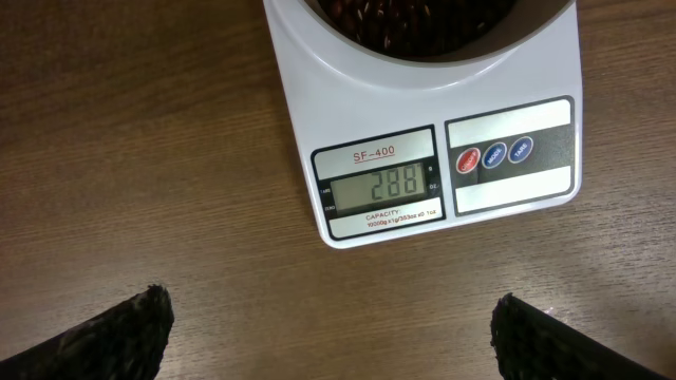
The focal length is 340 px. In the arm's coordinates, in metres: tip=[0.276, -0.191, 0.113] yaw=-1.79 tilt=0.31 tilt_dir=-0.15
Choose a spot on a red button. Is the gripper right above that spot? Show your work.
Red button: at (468, 159)
Spot straight below the gripper: (341, 221)
Gap right in the image: about 0.071 m
Gap up in the image: about 0.037 m
Image right, in the arm's axes = (cos(yaw), sin(yaw)) = (cos(-1.79), sin(-1.79)) = (-0.217, -0.976)
Image up, in the arm's axes = (-sin(yaw), cos(yaw)) = (0.976, -0.217)
Move = gap right * image right + gap up * image up = 0.071 * (-0.217, -0.976) + 0.037 * (0.976, -0.217) = (0.021, -0.077) m
Goal = tip + move = (0.276, -0.191) + (0.021, -0.077) = (0.297, -0.268) m
Length of the move = sqrt(0.021^2 + (-0.077)^2) = 0.080 m
Lined up (within 0.02 m)? 0.080 >= 0.02, so no
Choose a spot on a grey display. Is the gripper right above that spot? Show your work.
Grey display: at (397, 183)
Spot straight below the gripper: (341, 221)
Gap right in the image: about 0.032 m
Gap up in the image: about 0.023 m
Image right, in the arm's axes = (cos(yaw), sin(yaw)) = (cos(-1.79), sin(-1.79)) = (-0.217, -0.976)
Image up, in the arm's axes = (-sin(yaw), cos(yaw)) = (0.976, -0.217)
Move = gap right * image right + gap up * image up = 0.032 * (-0.217, -0.976) + 0.023 * (0.976, -0.217) = (0.016, -0.036) m
Goal = tip + move = (0.276, -0.191) + (0.016, -0.036) = (0.292, -0.227) m
Length of the move = sqrt(0.016^2 + (-0.036)^2) = 0.039 m
Lined up (within 0.02 m)? 0.039 >= 0.02, so no
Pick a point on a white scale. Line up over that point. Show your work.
White scale: at (439, 143)
Spot straight below the gripper: (341, 221)
Gap right in the image: about 0.053 m
Gap up in the image: about 0.046 m
Image right, in the arm's axes = (cos(yaw), sin(yaw)) = (cos(-1.79), sin(-1.79)) = (-0.217, -0.976)
Image up, in the arm's axes = (-sin(yaw), cos(yaw)) = (0.976, -0.217)
Move = gap right * image right + gap up * image up = 0.053 * (-0.217, -0.976) + 0.046 * (0.976, -0.217) = (0.033, -0.062) m
Goal = tip + move = (0.276, -0.191) + (0.033, -0.062) = (0.309, -0.253) m
Length of the move = sqrt(0.033^2 + (-0.062)^2) = 0.070 m
Lined up before the move (within 0.02 m)? 0.070 >= 0.02, so no
